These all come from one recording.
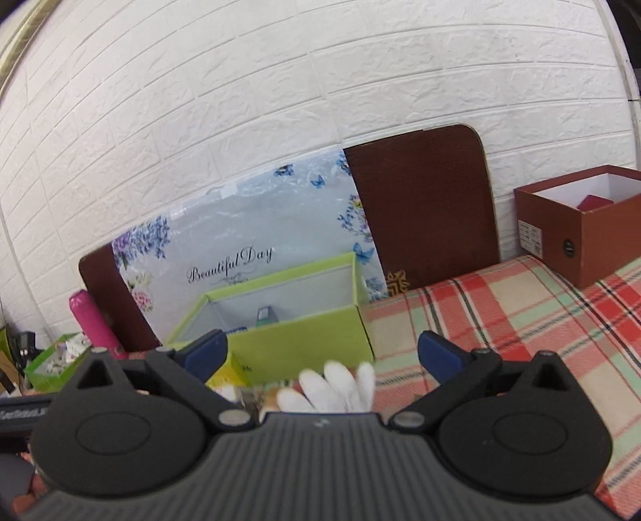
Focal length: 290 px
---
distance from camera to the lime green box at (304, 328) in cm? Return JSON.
{"estimate_cm": 32.9}
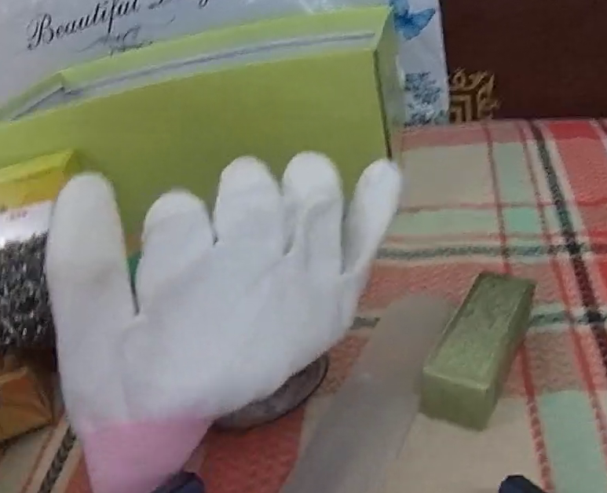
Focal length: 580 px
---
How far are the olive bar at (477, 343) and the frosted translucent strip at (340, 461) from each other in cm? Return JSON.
{"estimate_cm": 6.0}
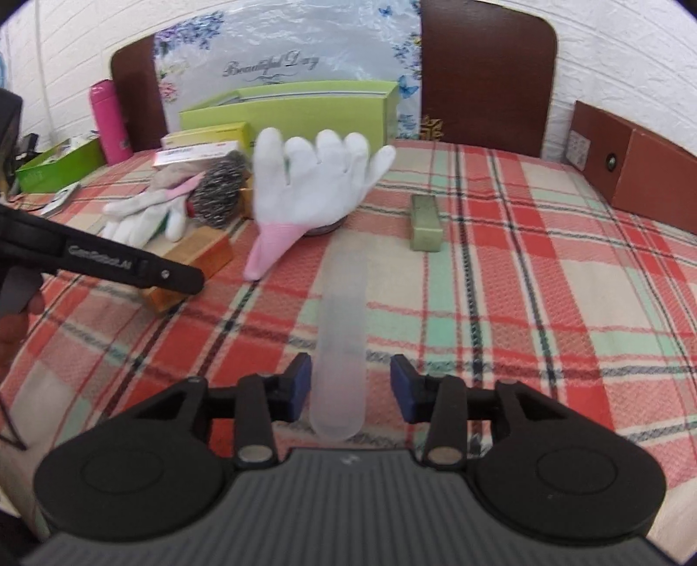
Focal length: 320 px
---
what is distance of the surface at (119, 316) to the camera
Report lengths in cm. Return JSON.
{"estimate_cm": 20.6}
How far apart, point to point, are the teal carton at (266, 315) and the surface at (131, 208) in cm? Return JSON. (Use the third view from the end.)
{"estimate_cm": 34.2}
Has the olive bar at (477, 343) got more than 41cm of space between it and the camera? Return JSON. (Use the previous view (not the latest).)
{"estimate": false}
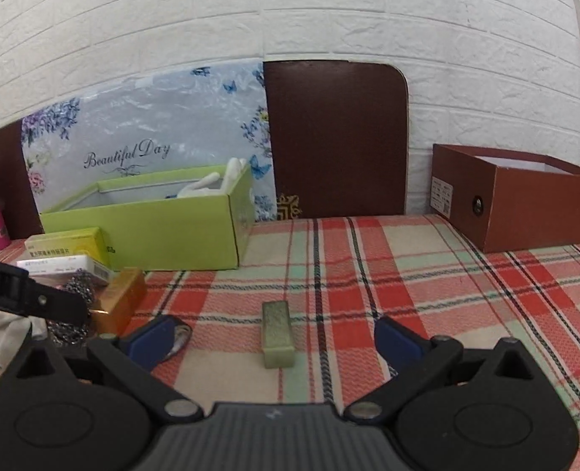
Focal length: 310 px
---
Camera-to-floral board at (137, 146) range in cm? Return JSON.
{"estimate_cm": 45.0}
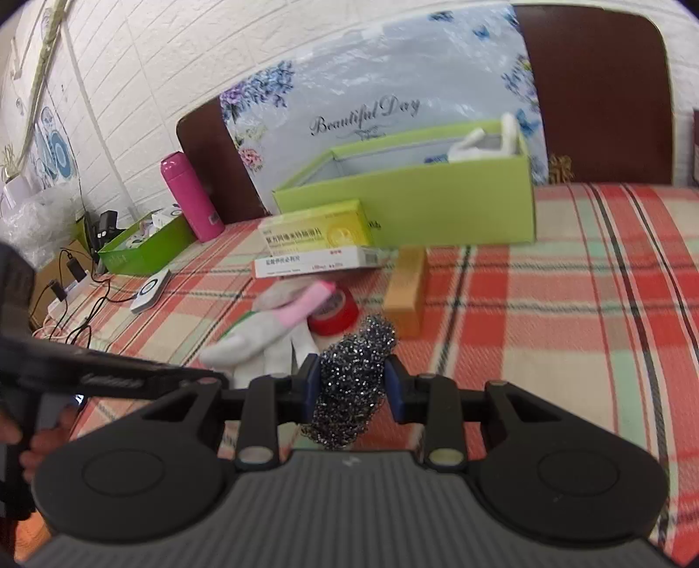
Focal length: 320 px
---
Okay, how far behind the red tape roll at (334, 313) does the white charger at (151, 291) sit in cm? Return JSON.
{"estimate_cm": 18.7}
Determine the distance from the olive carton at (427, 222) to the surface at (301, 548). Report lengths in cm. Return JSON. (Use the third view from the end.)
{"estimate_cm": 24.4}
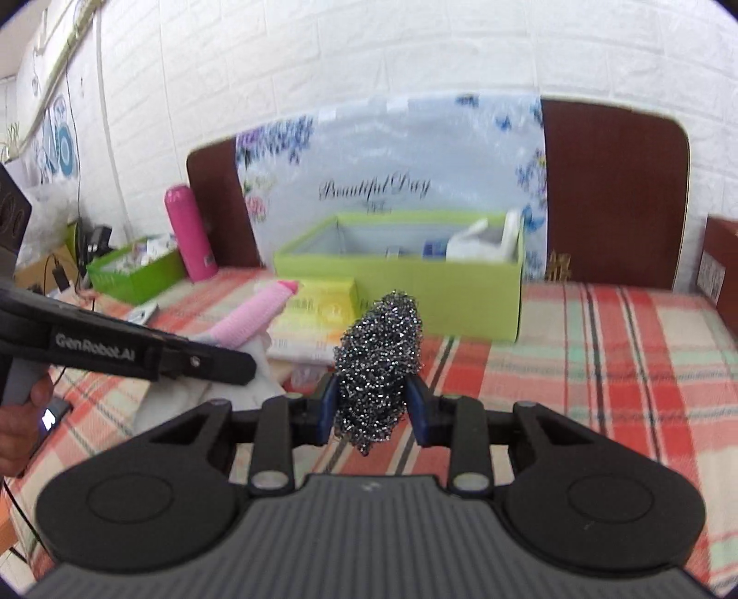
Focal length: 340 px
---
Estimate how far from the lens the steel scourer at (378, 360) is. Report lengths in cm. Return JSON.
{"estimate_cm": 13.7}
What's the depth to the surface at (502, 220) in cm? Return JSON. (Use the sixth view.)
{"estimate_cm": 41.5}
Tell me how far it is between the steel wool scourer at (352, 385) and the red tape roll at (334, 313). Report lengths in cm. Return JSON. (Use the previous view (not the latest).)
{"estimate_cm": 14.6}
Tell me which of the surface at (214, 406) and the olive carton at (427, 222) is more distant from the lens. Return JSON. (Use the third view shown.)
{"estimate": "olive carton at (427, 222)"}
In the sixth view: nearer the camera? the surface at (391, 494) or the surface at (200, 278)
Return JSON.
{"estimate": "surface at (391, 494)"}
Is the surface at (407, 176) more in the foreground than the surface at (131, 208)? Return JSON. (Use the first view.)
{"estimate": true}
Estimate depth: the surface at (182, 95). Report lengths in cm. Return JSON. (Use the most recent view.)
{"estimate_cm": 54.6}
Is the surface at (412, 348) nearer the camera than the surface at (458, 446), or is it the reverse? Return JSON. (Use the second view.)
{"estimate": "surface at (458, 446)"}
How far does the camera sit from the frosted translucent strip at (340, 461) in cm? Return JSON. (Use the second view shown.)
{"estimate_cm": 17.9}
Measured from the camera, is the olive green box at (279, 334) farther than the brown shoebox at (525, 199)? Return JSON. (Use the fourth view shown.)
{"estimate": false}
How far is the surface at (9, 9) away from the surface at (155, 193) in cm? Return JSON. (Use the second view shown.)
{"estimate_cm": 27.6}
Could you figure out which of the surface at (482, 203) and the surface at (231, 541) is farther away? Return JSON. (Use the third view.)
{"estimate": "surface at (482, 203)"}
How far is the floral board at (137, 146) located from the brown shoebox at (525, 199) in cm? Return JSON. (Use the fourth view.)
{"estimate_cm": 56.8}
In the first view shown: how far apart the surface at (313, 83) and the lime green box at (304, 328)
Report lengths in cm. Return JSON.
{"estimate_cm": 35.6}
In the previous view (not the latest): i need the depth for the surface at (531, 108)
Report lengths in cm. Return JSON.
{"estimate_cm": 32.0}
